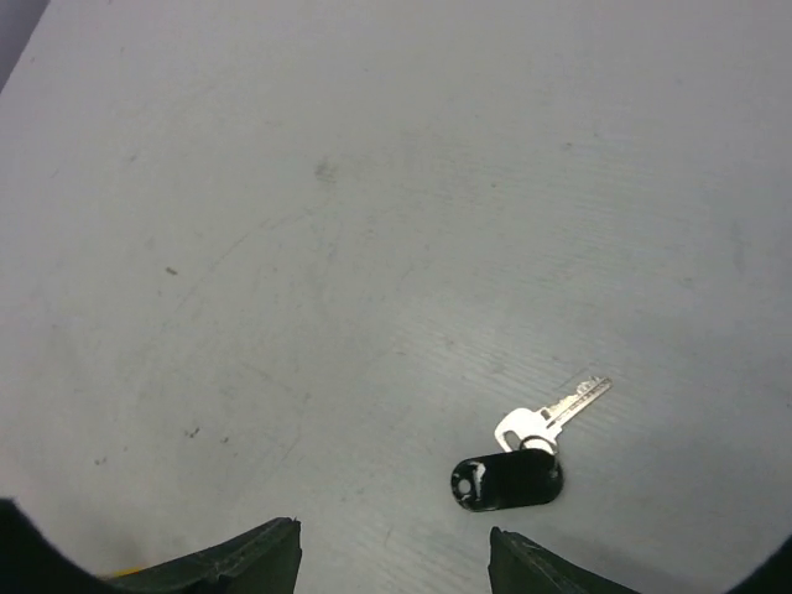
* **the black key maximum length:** 4.5 cm
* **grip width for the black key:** 2.1 cm
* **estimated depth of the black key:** 19.2 cm
